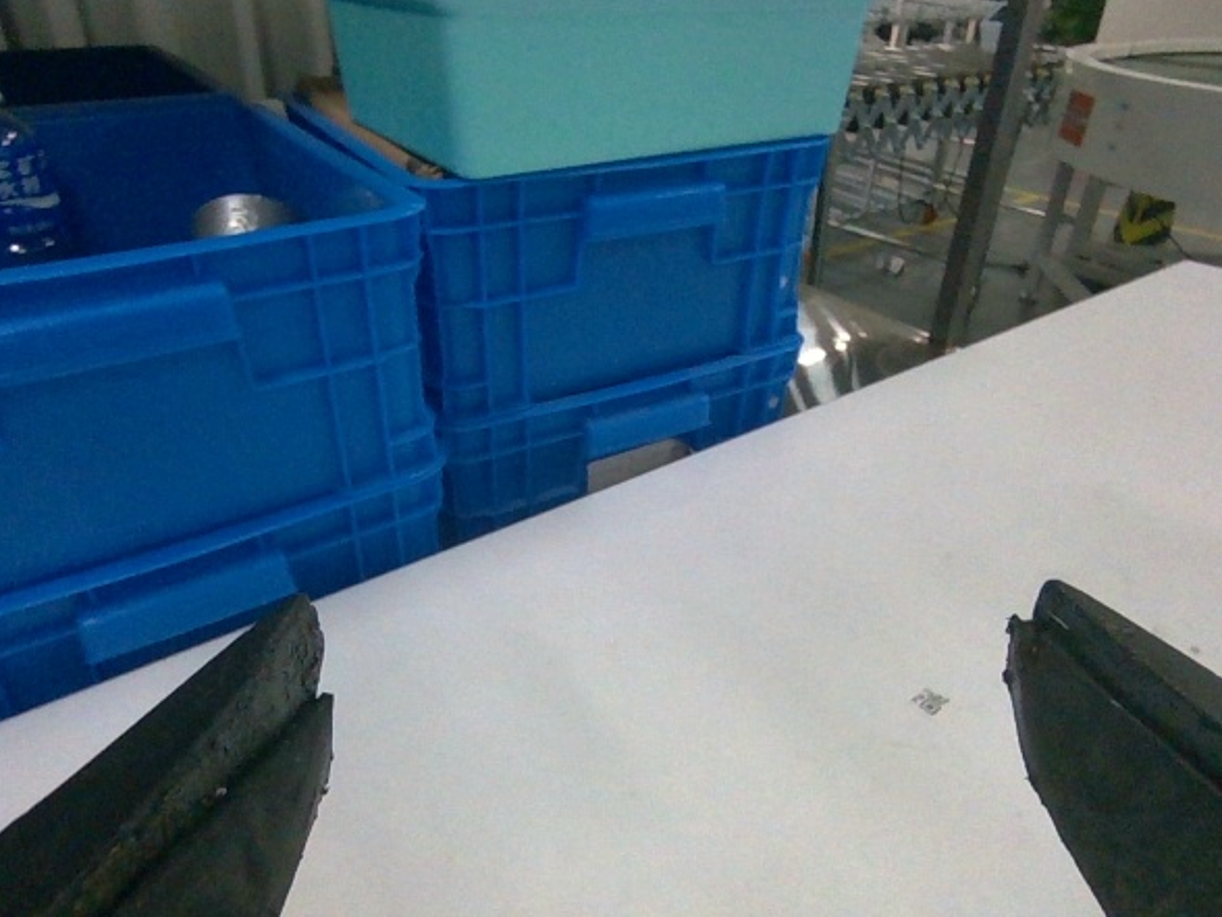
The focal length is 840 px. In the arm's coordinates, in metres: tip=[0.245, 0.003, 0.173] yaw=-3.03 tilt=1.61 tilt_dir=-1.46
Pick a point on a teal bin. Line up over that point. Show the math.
Teal bin: pixel (497, 73)
Spot straight below the gripper: below the picture
Offset right in the picture ≈ -0.064 m
Offset up in the picture ≈ 0.418 m
Picture right, in the arm's axes = (cos(yaw), sin(yaw)) = (cos(-3.03), sin(-3.03)) = (-0.994, -0.111)
Picture up, in the arm's axes = (-sin(yaw), cos(yaw)) = (0.111, -0.994)
Move = offset right × picture right + offset up × picture up = -0.064 × (-0.994, -0.111) + 0.418 × (0.111, -0.994) = (0.110, -0.408) m
New position = tip + move = (0.245, 0.003) + (0.110, -0.408) = (0.355, -0.405) m
Distance to move = √(0.110² + (-0.408)²) = 0.423 m
Lined up already (within 0.02 m)? 0.423 ≥ 0.02, so no
